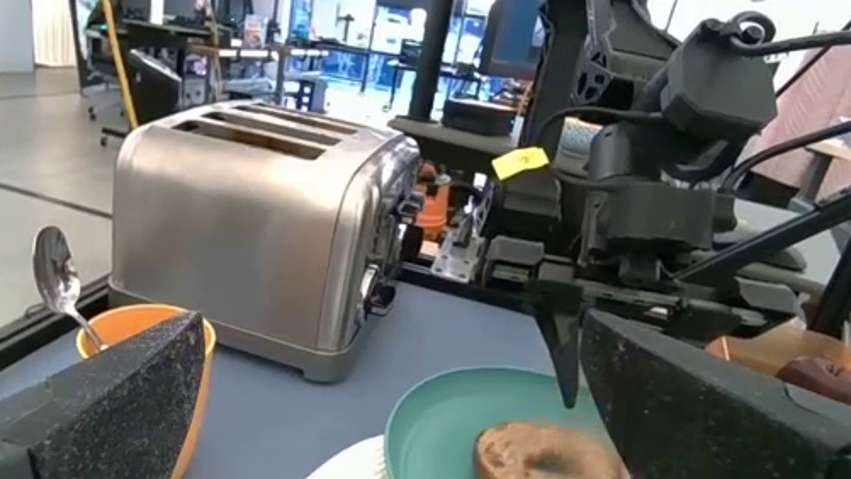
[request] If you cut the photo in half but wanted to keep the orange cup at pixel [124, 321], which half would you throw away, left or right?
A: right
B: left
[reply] A
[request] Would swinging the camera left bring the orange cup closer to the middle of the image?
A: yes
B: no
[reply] A
